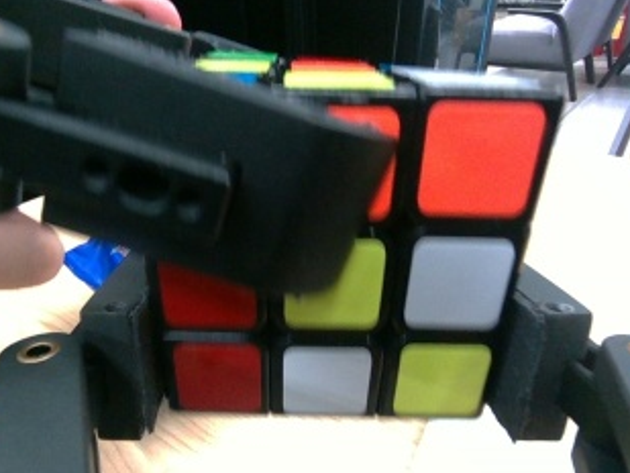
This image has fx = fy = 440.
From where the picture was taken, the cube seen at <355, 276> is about 3 in away.
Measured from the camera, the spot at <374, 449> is 7 in away.
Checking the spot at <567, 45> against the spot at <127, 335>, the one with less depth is the spot at <127, 335>.
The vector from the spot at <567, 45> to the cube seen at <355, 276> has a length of 134 in.
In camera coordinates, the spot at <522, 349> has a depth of 3 in.
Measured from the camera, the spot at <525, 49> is 117 in away.
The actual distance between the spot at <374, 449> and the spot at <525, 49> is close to 132 in.
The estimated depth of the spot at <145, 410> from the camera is 3 in.
